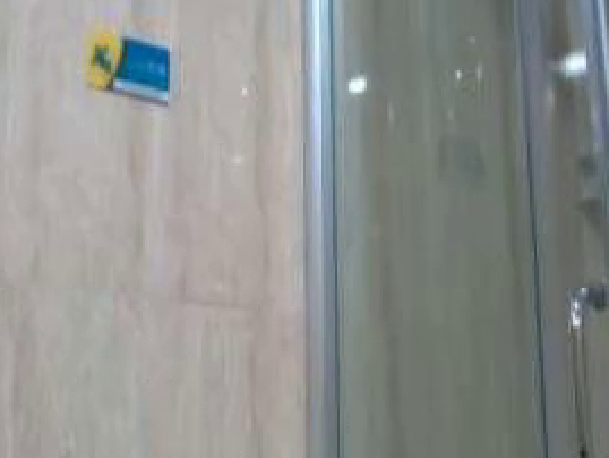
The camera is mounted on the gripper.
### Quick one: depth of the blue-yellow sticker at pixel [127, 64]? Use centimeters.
102.1

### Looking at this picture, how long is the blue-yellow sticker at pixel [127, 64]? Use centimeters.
11.3

